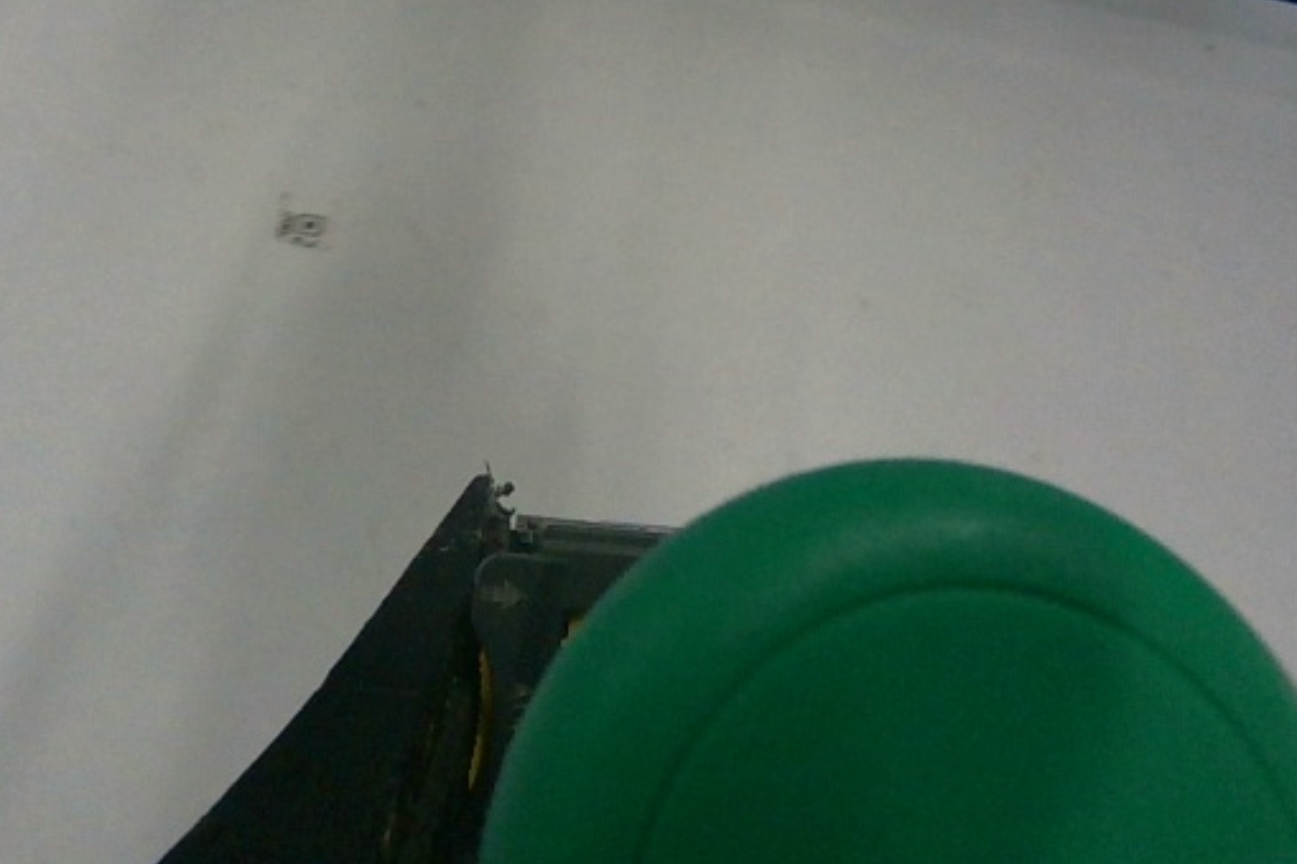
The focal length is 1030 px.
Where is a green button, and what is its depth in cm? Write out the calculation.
Pixel: (933, 684)
Endpoints: (549, 666), (1280, 666)
Size in the image = 1280 - 549 = 731 px
True size ≈ 4.5 cm
Depth = focal length · true size / size in the image = 1030 · 4.5 / 731 = 6.3 cm
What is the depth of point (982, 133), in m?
0.378
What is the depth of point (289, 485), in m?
0.256
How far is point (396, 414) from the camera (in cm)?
27.3
